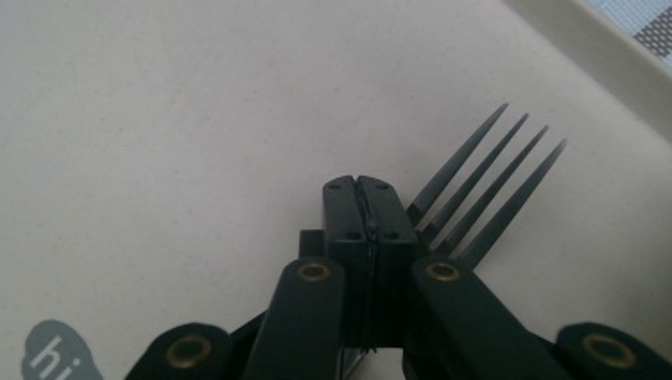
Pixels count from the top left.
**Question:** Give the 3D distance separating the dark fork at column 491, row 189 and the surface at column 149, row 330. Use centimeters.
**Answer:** Just about 10.7 centimeters.

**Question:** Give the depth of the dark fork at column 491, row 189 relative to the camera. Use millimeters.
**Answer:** It's 117 millimeters away.

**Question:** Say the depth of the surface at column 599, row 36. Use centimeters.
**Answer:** Estimated at 11.8 centimeters.

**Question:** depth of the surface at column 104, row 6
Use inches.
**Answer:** I'd estimate 5.5 inches.

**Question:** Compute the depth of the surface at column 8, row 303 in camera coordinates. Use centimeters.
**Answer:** 11.1 centimeters or so.

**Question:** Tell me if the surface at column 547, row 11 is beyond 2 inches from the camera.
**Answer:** Yes.

